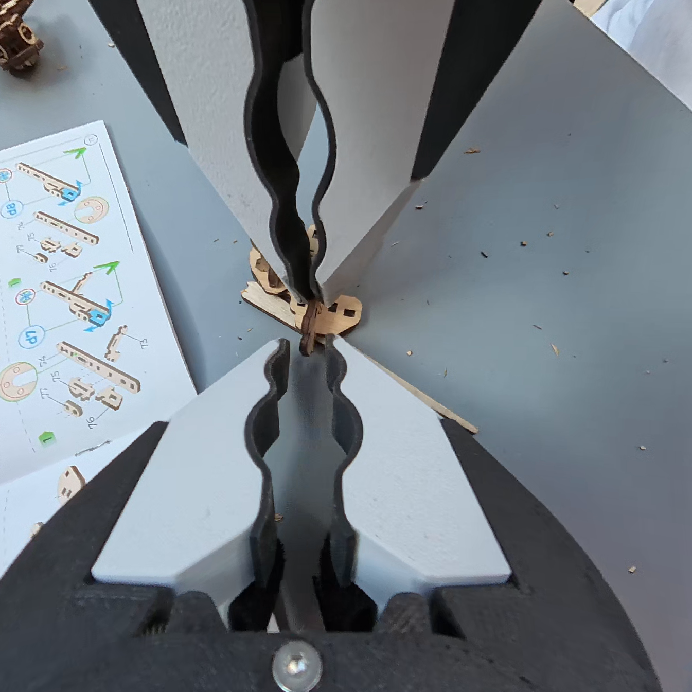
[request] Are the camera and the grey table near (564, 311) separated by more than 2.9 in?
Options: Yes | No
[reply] Yes
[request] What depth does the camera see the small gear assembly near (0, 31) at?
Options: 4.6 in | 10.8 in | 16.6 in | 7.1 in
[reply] 7.1 in
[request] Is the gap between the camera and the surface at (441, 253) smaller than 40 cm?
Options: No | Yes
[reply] Yes
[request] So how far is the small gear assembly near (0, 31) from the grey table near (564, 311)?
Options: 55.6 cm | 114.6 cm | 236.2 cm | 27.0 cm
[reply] 27.0 cm
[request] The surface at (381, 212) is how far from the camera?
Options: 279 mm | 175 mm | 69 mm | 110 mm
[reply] 110 mm
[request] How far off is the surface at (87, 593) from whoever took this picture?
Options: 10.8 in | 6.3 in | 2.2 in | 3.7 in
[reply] 2.2 in
